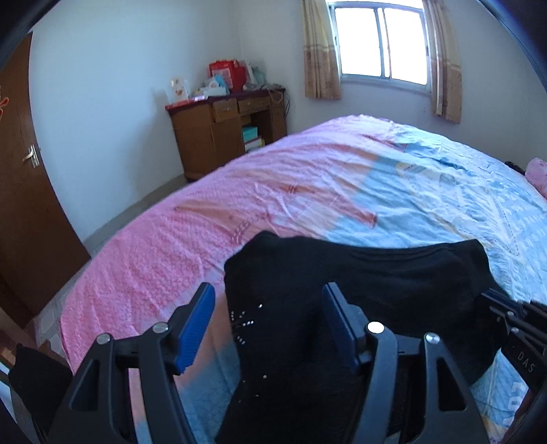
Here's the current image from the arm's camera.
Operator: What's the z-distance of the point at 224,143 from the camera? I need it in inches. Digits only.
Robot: 61.3
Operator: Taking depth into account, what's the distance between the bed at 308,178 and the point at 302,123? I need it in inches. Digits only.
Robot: 82.9
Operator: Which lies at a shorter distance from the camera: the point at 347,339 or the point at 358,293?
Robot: point at 347,339
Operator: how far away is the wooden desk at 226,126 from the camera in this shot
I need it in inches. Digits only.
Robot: 58.8
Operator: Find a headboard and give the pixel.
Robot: no headboard visible
